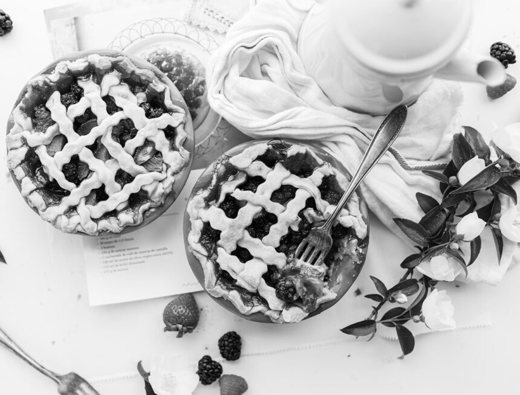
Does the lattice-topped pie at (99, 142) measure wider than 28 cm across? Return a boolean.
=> false
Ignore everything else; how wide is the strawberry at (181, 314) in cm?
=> 3.0
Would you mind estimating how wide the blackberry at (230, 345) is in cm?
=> 1.9
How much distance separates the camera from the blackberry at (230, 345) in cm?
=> 58.7
